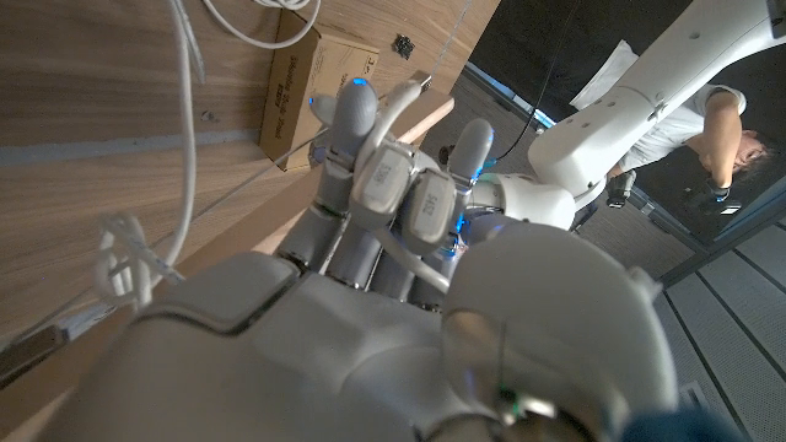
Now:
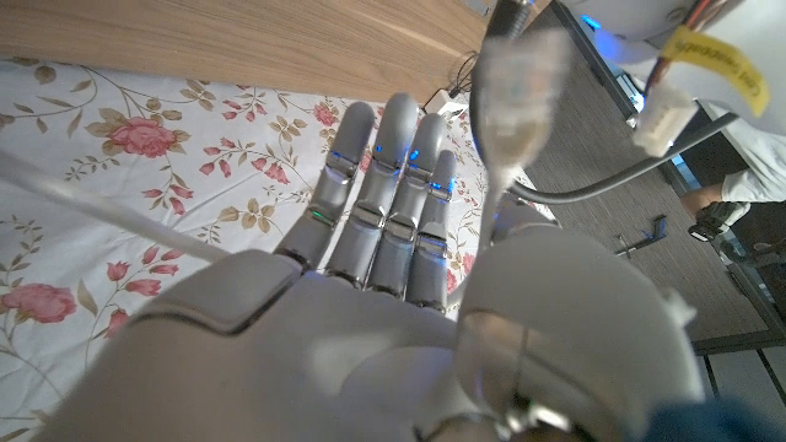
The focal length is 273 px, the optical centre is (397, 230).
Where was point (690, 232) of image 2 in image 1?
[608, 204]
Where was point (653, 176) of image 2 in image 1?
hidden
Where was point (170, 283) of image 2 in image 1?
hidden
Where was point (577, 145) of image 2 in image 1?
[507, 159]
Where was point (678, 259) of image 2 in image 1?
[613, 222]
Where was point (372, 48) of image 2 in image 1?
hidden
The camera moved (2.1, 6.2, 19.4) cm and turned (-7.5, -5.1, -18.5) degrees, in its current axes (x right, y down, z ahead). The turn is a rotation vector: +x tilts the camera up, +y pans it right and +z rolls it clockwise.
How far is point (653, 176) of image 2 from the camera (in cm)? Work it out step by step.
Same point in image 1: hidden, so can't triangulate
Estimated depth ≈ 157.9 cm
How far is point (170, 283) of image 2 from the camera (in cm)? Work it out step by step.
Same point in image 1: hidden, so can't triangulate
Estimated depth ≈ 30.7 cm
